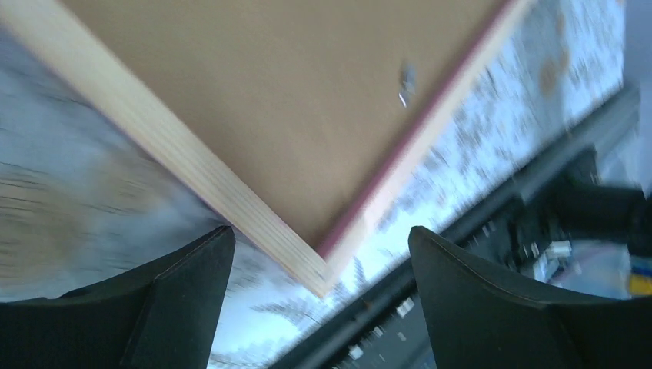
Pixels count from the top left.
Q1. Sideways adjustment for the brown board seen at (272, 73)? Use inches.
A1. 0.9 inches to the left.

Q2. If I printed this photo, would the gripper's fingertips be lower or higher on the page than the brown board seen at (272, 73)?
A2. The gripper's fingertips are lower in the photo.

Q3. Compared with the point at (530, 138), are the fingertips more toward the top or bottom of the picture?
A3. The fingertips are nearer the bottom of the picture than the point at (530, 138).

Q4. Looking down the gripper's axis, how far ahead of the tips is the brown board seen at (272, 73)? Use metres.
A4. Around 0.060 metres forward.

